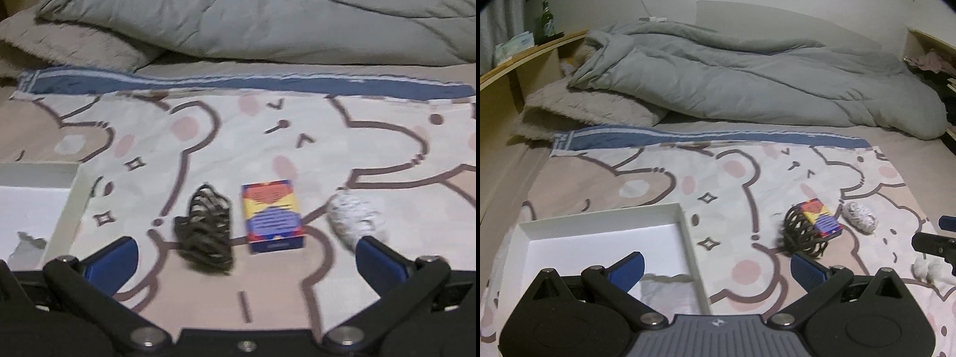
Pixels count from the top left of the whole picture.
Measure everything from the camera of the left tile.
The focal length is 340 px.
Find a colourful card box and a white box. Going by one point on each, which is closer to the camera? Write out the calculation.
Colourful card box: at (272, 218), depth: about 36.5 cm
White box: at (16, 200), depth: about 42.8 cm
Depths: 36.5 < 42.8
Closer: colourful card box
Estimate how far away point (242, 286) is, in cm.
32.1
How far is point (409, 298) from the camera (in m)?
0.067
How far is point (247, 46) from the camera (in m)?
0.667
